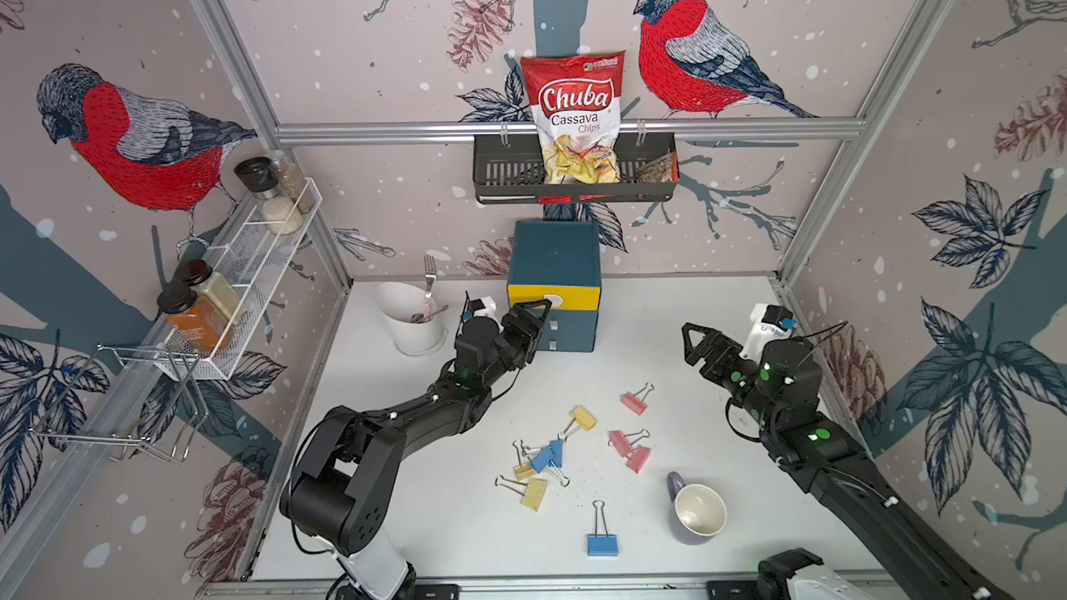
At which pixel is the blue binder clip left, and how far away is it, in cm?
(545, 454), 90.5 cm
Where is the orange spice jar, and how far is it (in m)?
(201, 324), 0.654 m
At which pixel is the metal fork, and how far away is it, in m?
(430, 261), 1.034 m
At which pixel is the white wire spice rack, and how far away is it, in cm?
(256, 255), 83.9 cm
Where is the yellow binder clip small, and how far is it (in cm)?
(523, 469), 89.5 cm
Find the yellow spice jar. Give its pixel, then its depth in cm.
(214, 286), 67.6 cm
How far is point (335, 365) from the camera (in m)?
1.065
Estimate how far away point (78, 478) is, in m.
0.529
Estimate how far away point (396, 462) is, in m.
0.491
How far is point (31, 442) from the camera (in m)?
0.527
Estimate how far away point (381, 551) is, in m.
0.578
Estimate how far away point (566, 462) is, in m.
0.913
